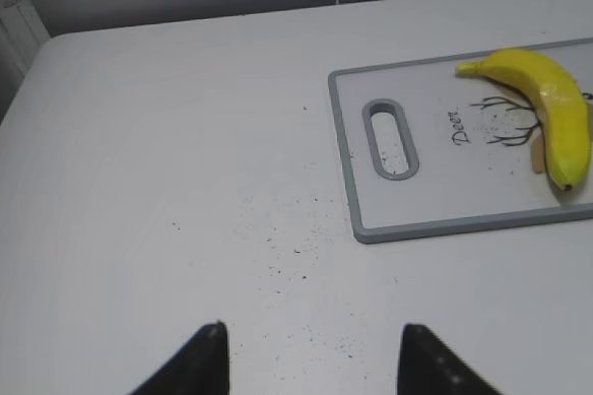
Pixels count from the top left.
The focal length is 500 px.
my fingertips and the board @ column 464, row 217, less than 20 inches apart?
Yes.
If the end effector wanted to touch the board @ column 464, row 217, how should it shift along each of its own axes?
Right by 4.9 inches, down by 2.3 inches, forward by 10.9 inches.
